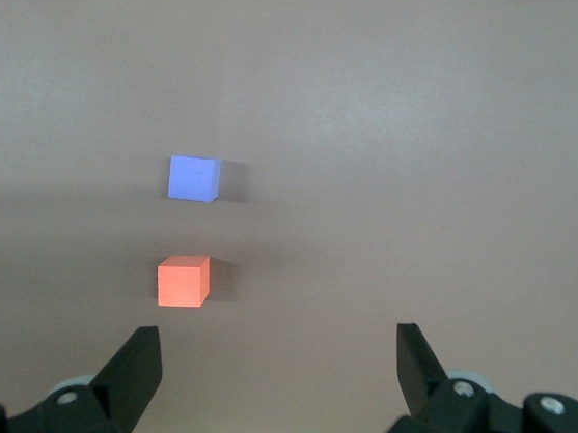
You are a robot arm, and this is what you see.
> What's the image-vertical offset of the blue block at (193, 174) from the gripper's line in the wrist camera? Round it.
up: 3 cm
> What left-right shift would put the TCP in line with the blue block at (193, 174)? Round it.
left: 14 cm
